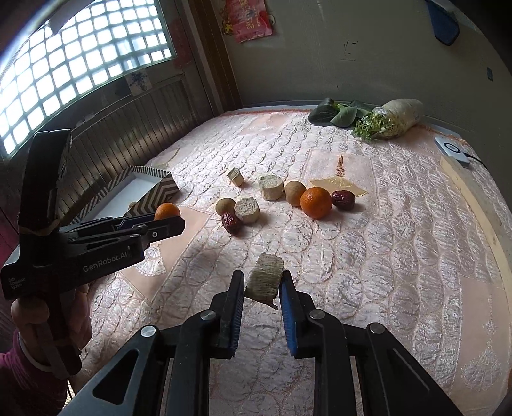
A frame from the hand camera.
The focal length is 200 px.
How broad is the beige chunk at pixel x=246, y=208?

1.1 in

